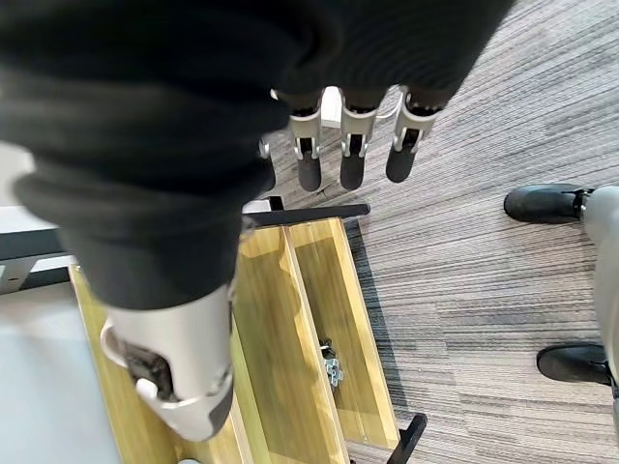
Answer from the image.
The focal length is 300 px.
Could you work out the distance between the spot at 430,217 and the spot at 294,201 in m? Digits only. 0.383
Could you work out the distance between the spot at 382,247 and the spot at 446,405 in m? Digits only. 0.386
Could you work out the distance between the spot at 555,261 and the spot at 417,368 in m? Digits only. 0.367
Work out whether the spot at 555,261 or the spot at 446,405 is the more distant one. spot at 446,405
What's the distance from my viewpoint to the spot at 382,247 in m? Digits only. 0.733
What's the distance to the spot at 294,201 from the camera position in m? Digits only. 0.889
hey which is further back, the spot at 396,147 or the spot at 417,368 spot at 417,368
Along the viewing direction, how far away is the spot at 430,217 in m? Digits only. 0.653
